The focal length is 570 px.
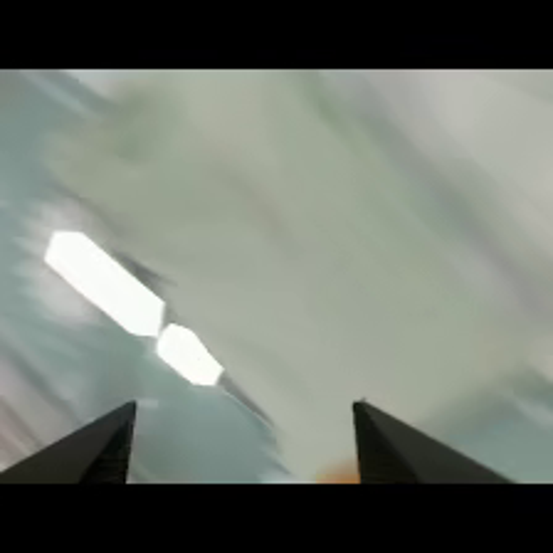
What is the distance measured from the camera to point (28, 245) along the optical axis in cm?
53.0

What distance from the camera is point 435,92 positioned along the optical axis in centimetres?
30.3

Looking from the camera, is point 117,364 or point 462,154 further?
point 117,364

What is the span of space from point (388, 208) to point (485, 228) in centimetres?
5.4

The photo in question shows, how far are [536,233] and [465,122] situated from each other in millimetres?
69

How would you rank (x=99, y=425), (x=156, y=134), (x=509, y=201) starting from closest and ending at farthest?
(x=99, y=425) → (x=509, y=201) → (x=156, y=134)

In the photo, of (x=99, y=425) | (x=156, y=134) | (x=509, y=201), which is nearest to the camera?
(x=99, y=425)

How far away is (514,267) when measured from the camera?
0.303m

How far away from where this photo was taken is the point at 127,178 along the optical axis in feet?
1.465

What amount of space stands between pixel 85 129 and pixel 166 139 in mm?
88

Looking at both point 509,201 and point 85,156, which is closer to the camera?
point 509,201

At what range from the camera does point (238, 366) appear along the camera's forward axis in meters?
0.427

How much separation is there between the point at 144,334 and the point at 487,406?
10.64 inches

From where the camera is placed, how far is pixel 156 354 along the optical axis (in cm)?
47.4

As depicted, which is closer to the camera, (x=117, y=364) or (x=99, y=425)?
(x=99, y=425)

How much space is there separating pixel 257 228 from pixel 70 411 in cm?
28.8

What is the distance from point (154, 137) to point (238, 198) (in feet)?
0.288

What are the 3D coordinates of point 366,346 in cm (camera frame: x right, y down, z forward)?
(8.0, 2.5, 35.8)

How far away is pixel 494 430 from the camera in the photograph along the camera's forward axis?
332 mm

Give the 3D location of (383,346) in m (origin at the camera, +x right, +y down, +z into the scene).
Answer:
(0.090, 0.025, 0.352)

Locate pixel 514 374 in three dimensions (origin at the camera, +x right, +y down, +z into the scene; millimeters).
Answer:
(154, 37, 318)

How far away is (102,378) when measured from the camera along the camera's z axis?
518 mm

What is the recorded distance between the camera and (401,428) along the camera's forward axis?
0.554ft
